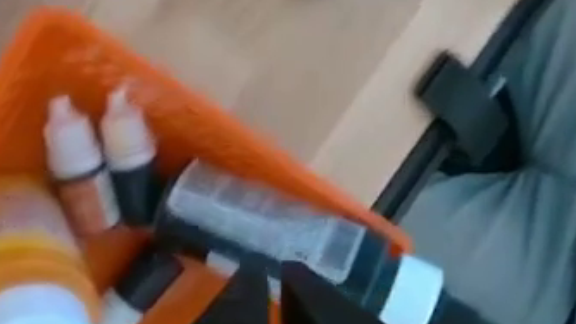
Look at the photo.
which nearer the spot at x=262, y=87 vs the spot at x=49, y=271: The spot at x=49, y=271
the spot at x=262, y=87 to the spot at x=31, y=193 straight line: 4 inches
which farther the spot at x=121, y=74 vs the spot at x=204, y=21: The spot at x=204, y=21
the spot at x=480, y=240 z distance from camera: 26 inches
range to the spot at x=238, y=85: 9 inches
